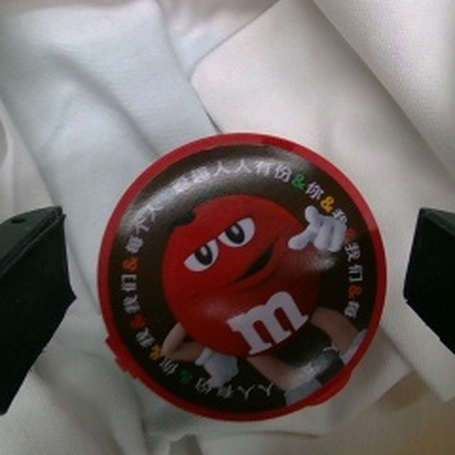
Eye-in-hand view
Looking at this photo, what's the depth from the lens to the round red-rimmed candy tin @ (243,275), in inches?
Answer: 3 inches
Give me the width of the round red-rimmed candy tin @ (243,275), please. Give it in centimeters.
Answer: 6 centimeters
